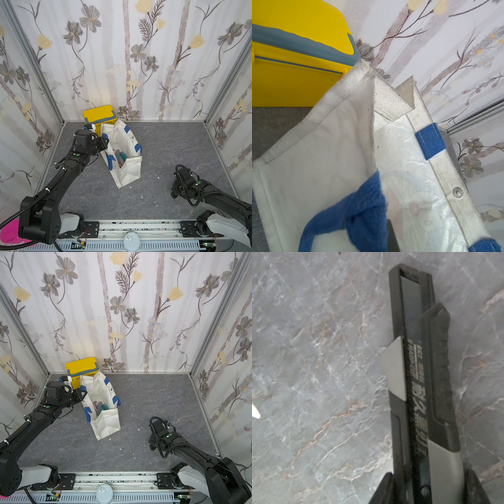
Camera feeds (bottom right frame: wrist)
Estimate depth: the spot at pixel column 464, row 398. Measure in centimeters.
8.5 cm
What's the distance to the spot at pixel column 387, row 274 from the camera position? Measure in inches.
3.8 in
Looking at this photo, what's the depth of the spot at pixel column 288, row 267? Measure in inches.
4.7 in
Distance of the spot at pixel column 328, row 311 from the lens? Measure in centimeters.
11.3 cm
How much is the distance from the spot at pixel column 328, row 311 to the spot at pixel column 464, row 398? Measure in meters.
0.084 m
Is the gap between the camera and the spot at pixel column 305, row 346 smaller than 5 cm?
no
